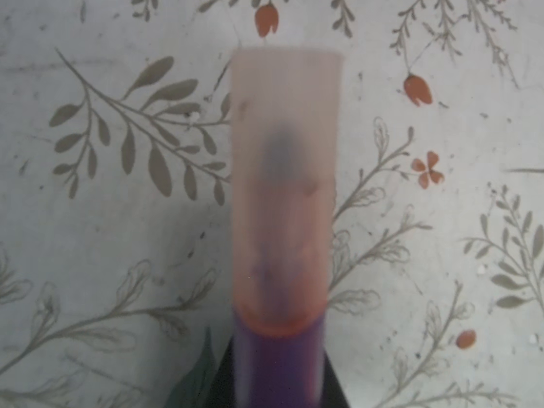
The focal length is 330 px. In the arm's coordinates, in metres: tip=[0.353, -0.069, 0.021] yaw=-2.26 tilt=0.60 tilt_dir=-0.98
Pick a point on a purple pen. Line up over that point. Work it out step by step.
Purple pen: at (277, 373)
Where the gripper would land: (269, 337)
Error right in the image ≈ -0.003 m
Error up in the image ≈ 0.002 m
Image right, in the arm's axes = (cos(yaw), sin(yaw)) = (cos(-2.26), sin(-2.26)) = (-0.636, -0.772)
Image up, in the arm's axes = (-sin(yaw), cos(yaw)) = (0.772, -0.636)
Move = error right × image right + error up × image up = -0.003 × (-0.636, -0.772) + 0.002 × (0.772, -0.636) = (0.003, 0.001) m
New position = tip + move = (0.353, -0.069) + (0.003, 0.001) = (0.356, -0.068) m
Distance to move = √(0.003² + 0.001²) = 0.003 m
Lined up to begin with (within 0.02 m)? 0.003 < 0.02, so yes
